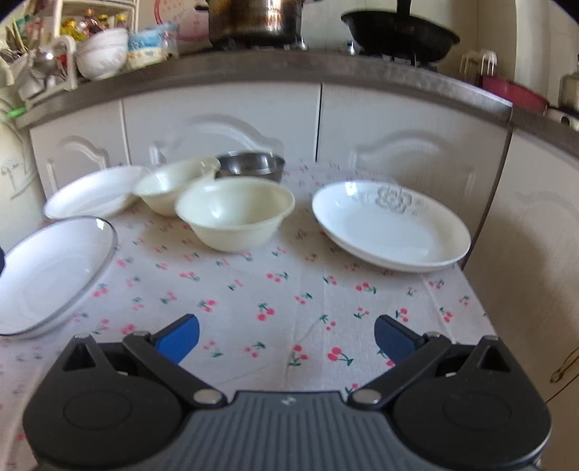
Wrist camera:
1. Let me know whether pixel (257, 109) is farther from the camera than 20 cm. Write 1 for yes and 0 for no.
1
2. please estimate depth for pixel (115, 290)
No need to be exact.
19 cm
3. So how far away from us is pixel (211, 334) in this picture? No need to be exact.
17 cm
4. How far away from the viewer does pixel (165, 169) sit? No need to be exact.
29 cm
